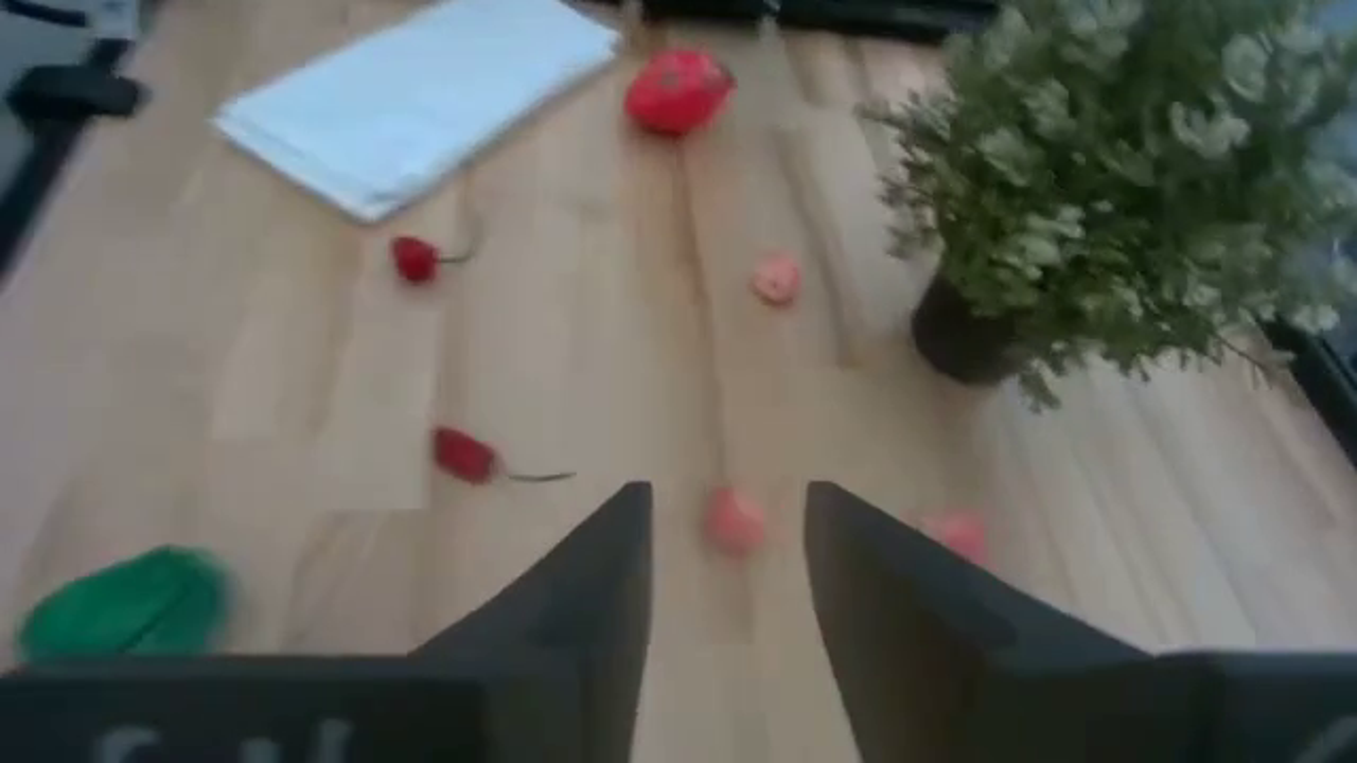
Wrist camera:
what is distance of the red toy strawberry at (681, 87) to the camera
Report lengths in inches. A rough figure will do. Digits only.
17
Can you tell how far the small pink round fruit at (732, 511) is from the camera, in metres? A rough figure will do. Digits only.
0.32
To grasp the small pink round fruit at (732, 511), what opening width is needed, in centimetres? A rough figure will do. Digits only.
3
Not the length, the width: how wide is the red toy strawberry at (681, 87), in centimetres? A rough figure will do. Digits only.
6
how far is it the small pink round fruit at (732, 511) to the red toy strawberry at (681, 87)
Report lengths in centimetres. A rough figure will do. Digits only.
27
